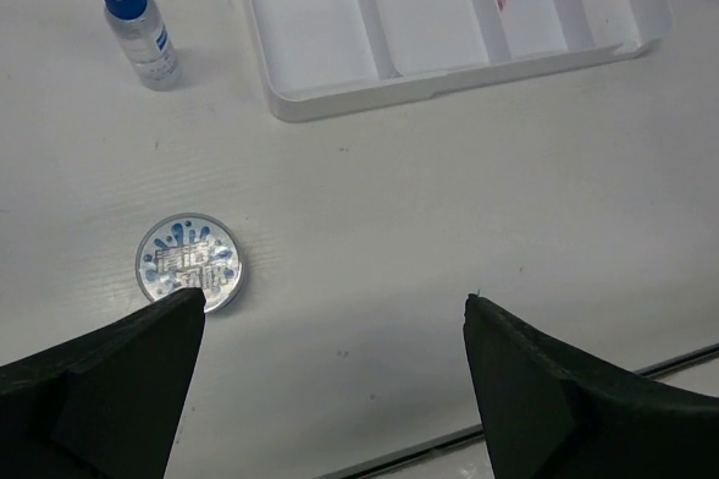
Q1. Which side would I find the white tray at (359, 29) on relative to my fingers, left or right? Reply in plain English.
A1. For the white tray, it's right.

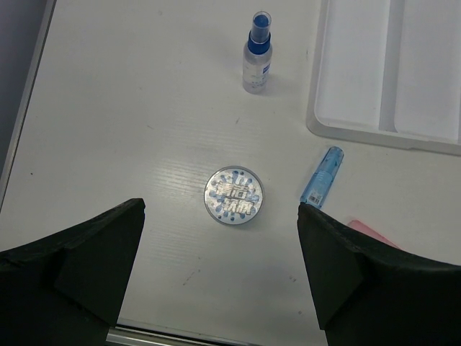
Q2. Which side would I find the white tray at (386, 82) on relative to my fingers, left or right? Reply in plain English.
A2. For the white tray, it's right.

